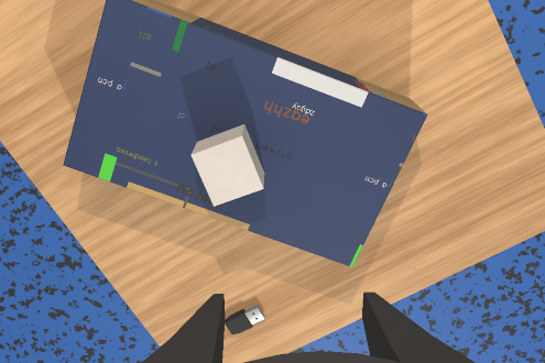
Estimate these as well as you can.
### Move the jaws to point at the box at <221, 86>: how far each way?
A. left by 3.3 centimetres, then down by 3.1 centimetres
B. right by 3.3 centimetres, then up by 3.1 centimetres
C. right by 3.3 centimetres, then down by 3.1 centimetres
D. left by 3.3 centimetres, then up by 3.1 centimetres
D

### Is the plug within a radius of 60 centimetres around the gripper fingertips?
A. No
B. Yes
B

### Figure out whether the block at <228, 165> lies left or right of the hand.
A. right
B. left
B

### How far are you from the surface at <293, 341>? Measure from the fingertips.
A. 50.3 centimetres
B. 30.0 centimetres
B

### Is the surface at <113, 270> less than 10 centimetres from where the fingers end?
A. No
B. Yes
A

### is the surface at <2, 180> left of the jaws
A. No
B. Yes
B

